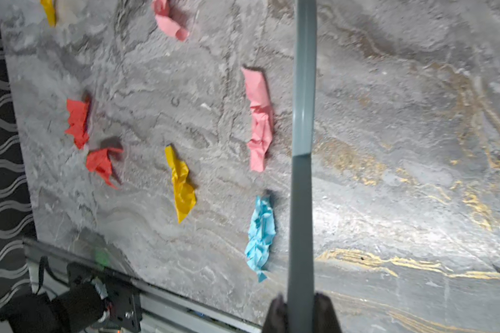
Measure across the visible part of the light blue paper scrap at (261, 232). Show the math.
Physical size: about 8.2 cm
Edge pixels: (253, 270), (269, 196)
Apparent size = sqrt((269 - 253)^2 + (270 - 196)^2) = 76 px
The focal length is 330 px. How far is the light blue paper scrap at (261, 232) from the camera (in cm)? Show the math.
Depth = focal length * physical size / apparent size = 330 * 8.2 / 76 = 35.6 cm
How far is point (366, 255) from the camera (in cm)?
29.7
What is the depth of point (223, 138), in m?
0.367
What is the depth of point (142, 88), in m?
0.426
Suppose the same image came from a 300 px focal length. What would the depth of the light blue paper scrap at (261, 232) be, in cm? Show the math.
Depth = focal length * physical size / apparent size = 300 * 8.2 / 76 = 32.4 cm
